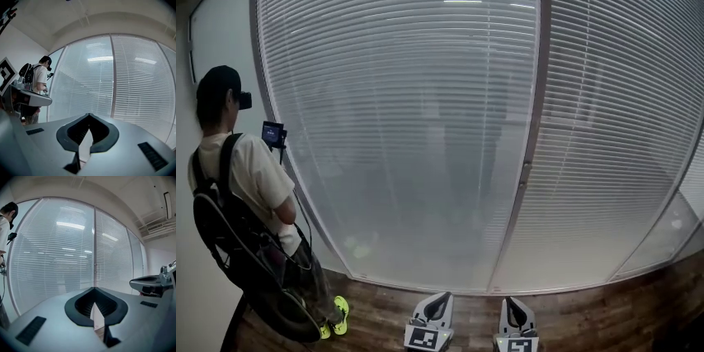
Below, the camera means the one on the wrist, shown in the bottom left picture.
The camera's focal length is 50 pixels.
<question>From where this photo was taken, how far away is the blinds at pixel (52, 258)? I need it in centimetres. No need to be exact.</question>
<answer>Roughly 46 centimetres.</answer>
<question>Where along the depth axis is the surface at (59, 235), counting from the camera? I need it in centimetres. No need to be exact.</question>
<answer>Roughly 49 centimetres.</answer>
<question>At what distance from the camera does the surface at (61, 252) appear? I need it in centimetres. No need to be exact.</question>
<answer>Roughly 49 centimetres.</answer>
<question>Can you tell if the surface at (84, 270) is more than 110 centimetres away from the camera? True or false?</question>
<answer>False.</answer>
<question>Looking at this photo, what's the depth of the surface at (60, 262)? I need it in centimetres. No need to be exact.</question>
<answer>Roughly 48 centimetres.</answer>
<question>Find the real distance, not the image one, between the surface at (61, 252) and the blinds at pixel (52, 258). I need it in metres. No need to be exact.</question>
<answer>Roughly 0.11 metres.</answer>
